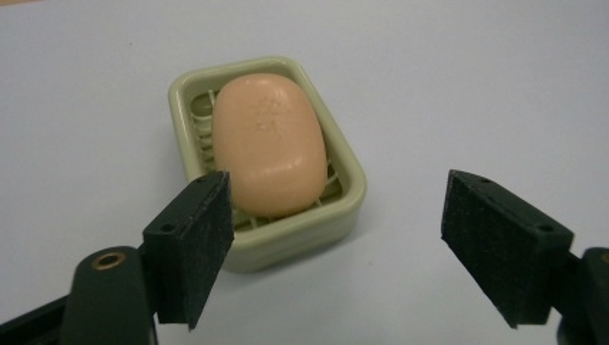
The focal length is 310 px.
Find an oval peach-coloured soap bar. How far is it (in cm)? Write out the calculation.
Position in the image: (267, 140)
Endpoints: (215, 154), (321, 136)
Size in pixels = sqrt((321 - 215)**2 + (154 - 136)**2) = 108 px
Real size ~ 5.4 cm
Distance from the camera = focal length * real size / size in pixels = 310 * 5.4 / 108 = 15.5 cm
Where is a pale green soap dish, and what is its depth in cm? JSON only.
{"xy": [272, 240], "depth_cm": 14.1}
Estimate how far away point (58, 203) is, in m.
0.17
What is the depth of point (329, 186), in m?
0.17
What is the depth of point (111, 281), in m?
0.06
